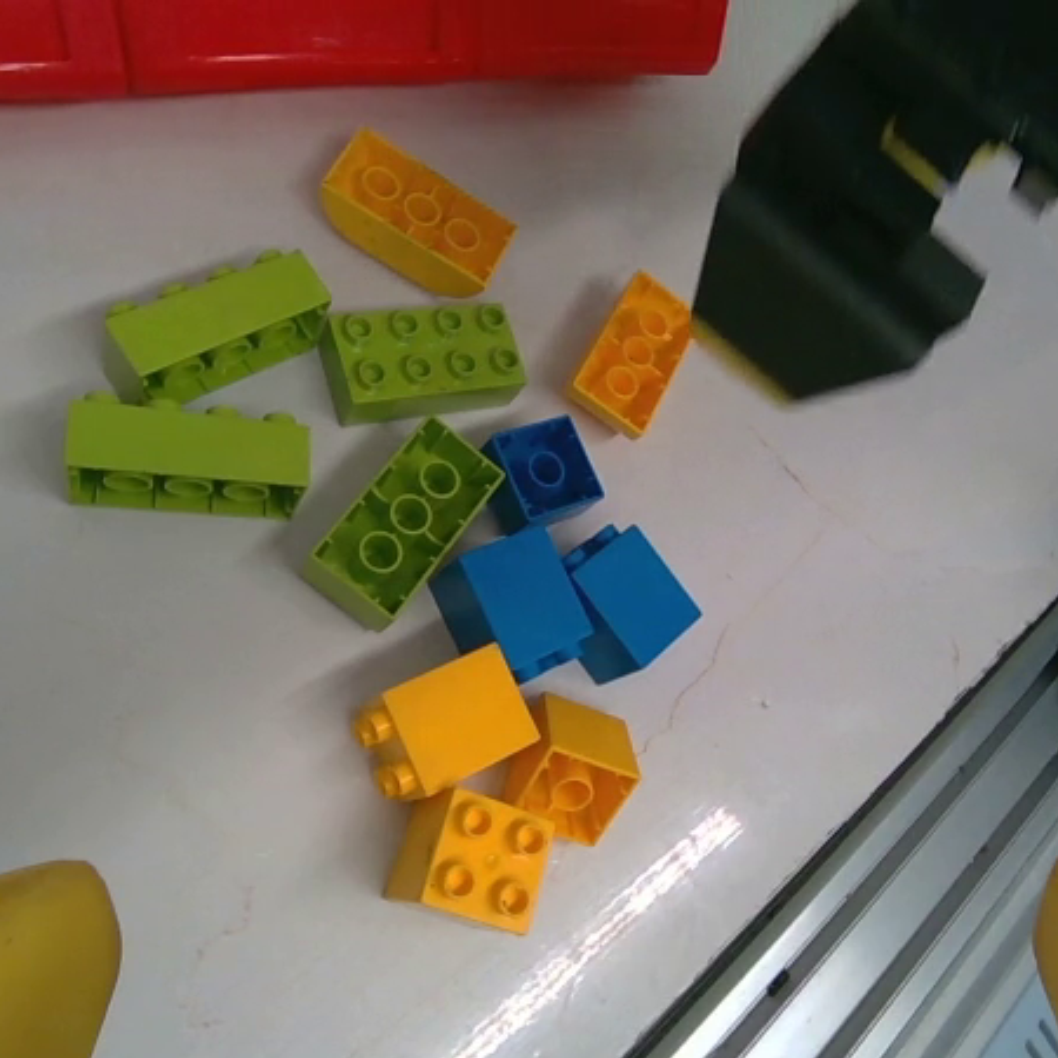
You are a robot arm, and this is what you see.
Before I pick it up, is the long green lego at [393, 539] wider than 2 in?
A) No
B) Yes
A)
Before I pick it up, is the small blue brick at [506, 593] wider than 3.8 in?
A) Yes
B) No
B)
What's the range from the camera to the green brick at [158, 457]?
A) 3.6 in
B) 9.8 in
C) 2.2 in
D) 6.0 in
B)
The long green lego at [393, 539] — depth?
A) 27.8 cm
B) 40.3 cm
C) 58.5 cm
A)
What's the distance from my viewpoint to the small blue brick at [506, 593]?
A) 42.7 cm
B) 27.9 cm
B)
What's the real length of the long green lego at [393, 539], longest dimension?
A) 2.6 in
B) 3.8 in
A)
